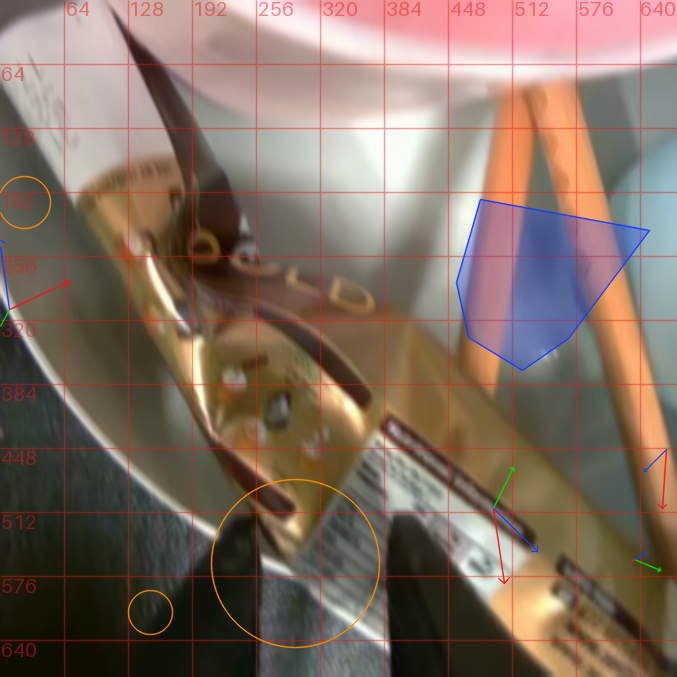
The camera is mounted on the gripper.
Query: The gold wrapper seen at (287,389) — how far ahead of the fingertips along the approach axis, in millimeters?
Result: About 6 mm.
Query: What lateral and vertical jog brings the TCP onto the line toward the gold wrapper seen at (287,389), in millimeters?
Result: Left 5 mm, up 23 mm.
